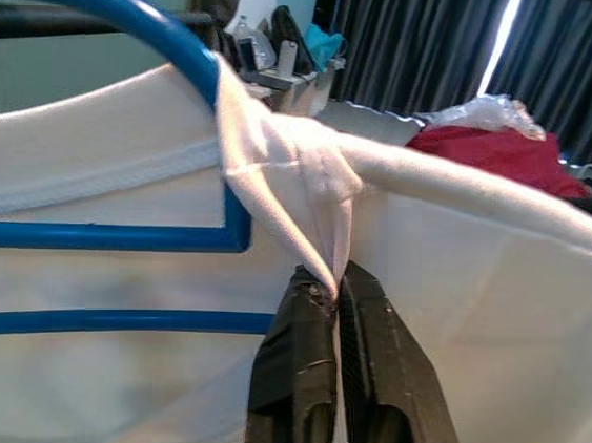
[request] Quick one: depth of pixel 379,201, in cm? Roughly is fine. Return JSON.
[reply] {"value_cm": 10}
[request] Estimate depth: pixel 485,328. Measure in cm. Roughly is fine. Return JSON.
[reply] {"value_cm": 11}
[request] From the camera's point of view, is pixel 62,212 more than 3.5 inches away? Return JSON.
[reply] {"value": true}
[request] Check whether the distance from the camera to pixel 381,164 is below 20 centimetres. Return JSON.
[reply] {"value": true}
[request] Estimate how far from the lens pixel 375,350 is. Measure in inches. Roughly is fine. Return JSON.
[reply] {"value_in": 3}
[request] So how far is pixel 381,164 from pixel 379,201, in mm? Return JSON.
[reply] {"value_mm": 10}
